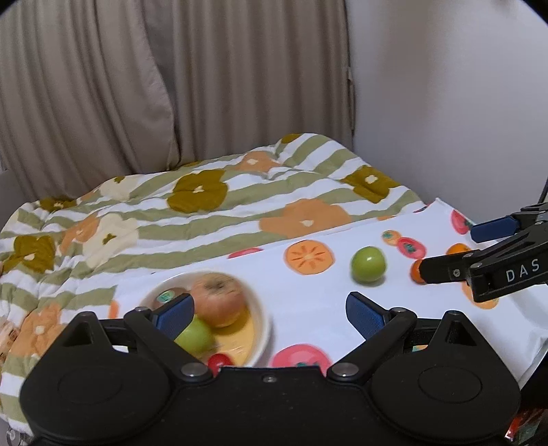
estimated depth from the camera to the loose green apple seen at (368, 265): 0.350 m
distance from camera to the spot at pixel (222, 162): 1.245 m
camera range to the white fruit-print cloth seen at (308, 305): 0.350 m
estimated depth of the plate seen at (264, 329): 0.289 m
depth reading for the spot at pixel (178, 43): 0.885 m
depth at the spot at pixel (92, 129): 0.979 m
